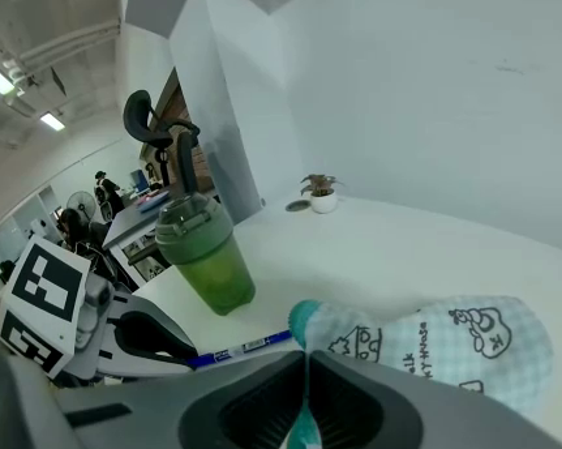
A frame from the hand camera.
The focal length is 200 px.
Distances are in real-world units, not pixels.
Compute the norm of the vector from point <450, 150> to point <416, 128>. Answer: 8.6 centimetres
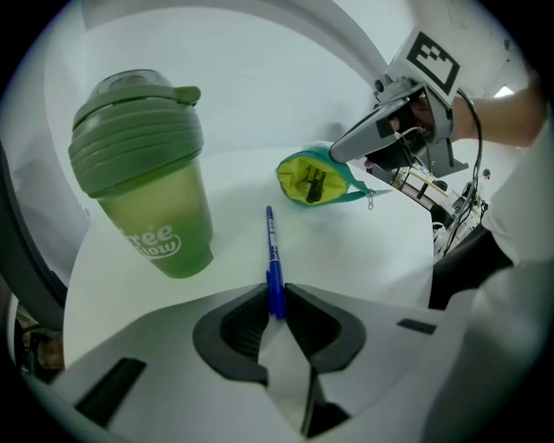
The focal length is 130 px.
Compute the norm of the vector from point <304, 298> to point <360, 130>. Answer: 16.0 centimetres
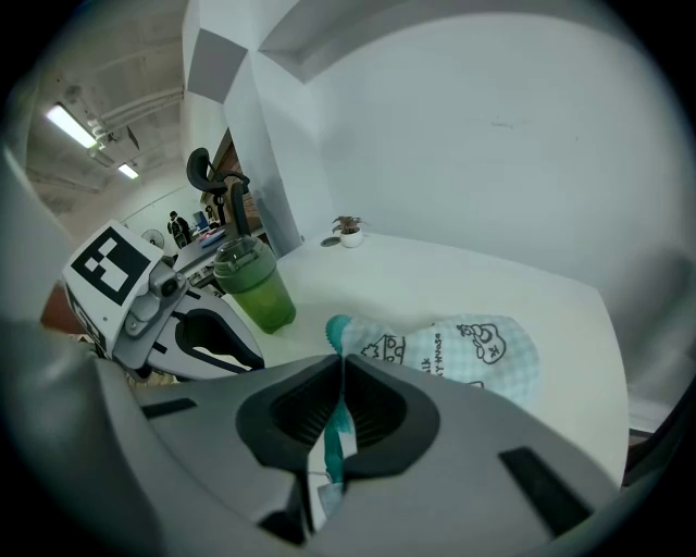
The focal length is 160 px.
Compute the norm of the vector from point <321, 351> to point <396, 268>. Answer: 22.0 centimetres
